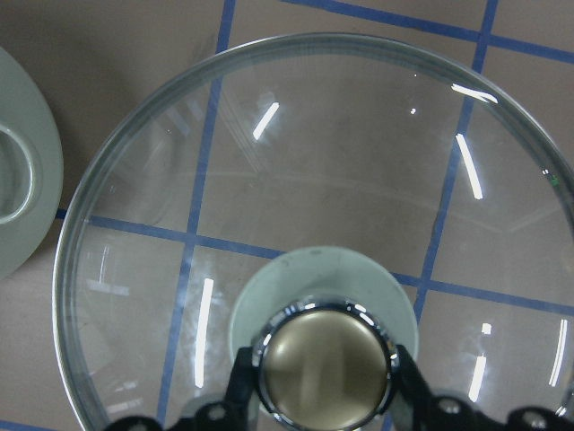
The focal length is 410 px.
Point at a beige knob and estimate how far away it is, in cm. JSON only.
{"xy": [324, 364], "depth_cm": 13.7}
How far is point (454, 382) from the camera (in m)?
0.433
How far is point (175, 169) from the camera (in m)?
0.358
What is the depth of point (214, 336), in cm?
38.2
